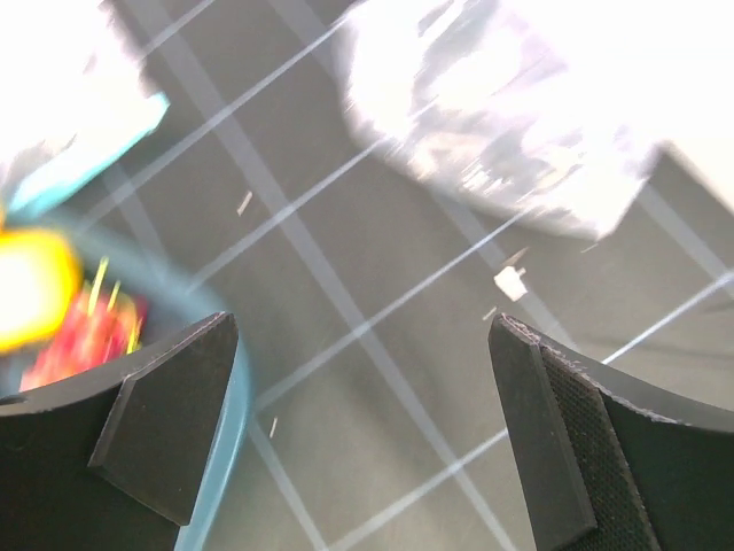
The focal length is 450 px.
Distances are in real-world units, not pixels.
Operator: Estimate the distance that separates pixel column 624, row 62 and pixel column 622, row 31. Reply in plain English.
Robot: Pixel column 624, row 62 and pixel column 622, row 31 sit about 2.5 centimeters from each other.
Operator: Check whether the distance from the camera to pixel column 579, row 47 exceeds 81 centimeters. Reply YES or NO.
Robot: NO
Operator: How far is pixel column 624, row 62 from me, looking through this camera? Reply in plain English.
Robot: Pixel column 624, row 62 lies at roughly 32.0 centimeters from the camera.
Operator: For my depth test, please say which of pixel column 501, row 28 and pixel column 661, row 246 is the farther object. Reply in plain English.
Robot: In this photo, of pixel column 501, row 28 and pixel column 661, row 246, the more distant one is pixel column 501, row 28.
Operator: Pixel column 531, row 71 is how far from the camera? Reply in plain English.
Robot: The z-distance from the camera to pixel column 531, row 71 is 32.8 centimeters.
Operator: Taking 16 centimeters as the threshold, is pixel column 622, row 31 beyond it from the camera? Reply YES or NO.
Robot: YES
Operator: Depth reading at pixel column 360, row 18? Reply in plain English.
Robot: From where the picture was taken, pixel column 360, row 18 is about 36.9 centimeters away.
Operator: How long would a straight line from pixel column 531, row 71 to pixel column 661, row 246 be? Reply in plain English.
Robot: The actual distance between pixel column 531, row 71 and pixel column 661, row 246 is close to 15.4 centimeters.
